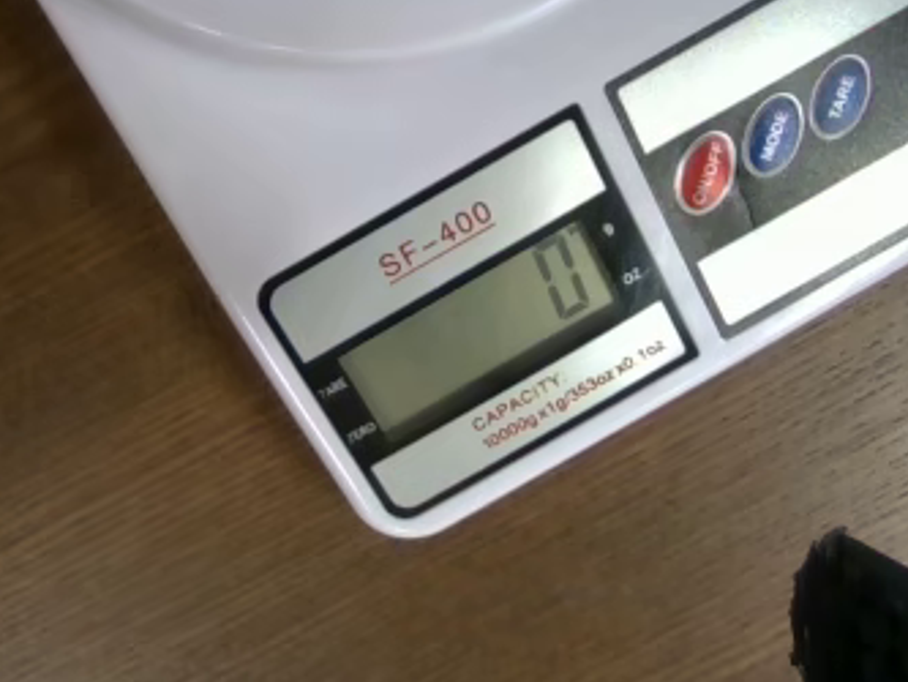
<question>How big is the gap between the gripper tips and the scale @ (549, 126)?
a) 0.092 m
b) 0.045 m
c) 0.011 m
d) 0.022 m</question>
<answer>a</answer>
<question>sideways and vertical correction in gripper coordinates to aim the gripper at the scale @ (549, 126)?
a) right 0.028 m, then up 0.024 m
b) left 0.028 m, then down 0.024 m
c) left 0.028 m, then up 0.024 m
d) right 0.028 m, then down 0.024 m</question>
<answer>a</answer>
